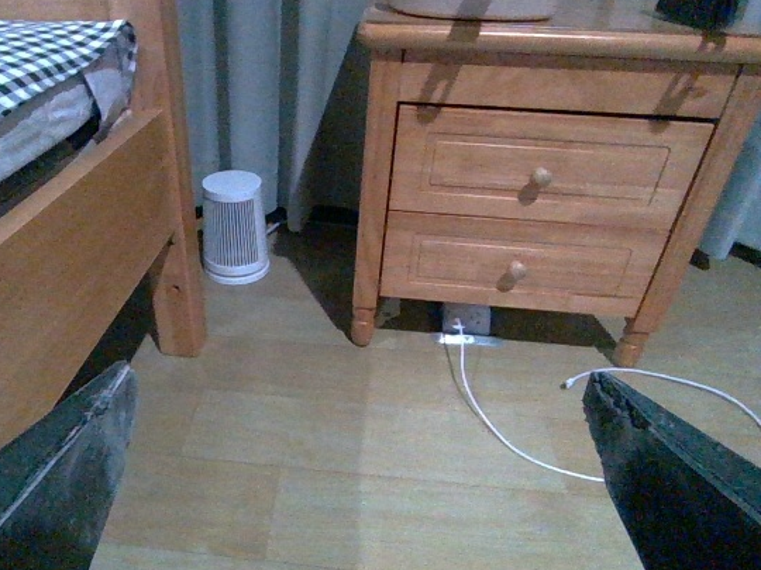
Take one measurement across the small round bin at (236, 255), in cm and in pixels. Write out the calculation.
True span ≈ 21.1 cm
Edge pixels: (234, 170), (236, 283)
Apparent span = sqrt((236 - 234)^2 + (283 - 170)^2) = 113 px
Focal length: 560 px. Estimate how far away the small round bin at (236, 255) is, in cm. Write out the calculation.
Depth = focal length * true span / apparent span = 560 * 21.1 / 113 = 104.6 cm
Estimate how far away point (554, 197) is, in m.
0.749
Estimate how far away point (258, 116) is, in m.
1.078
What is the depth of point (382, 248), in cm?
82.4
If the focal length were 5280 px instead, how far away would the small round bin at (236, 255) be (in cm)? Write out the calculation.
Depth = focal length * true span / apparent span = 5280 * 21.1 / 113 = 985.9 cm
